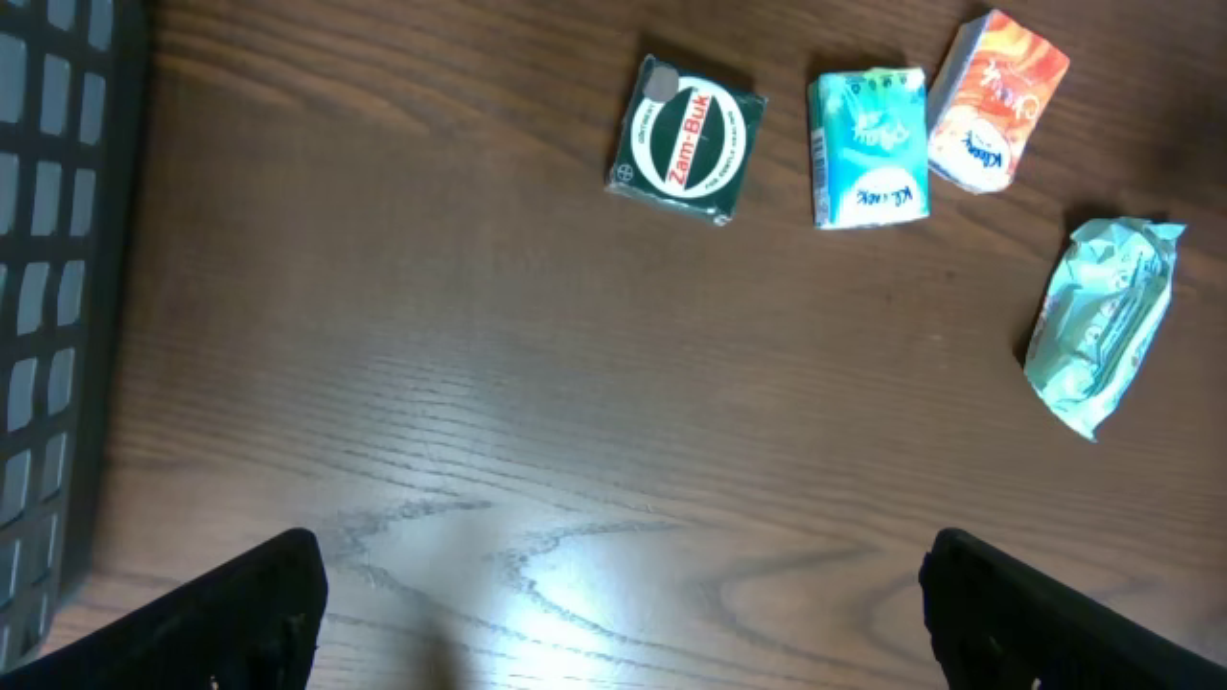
Actual length of the teal pouch at pixel x=1109, y=288, please. In inches, please.

4.4 inches

Depth reading at the teal pouch at pixel x=1109, y=288? In inches, please.

13.5 inches

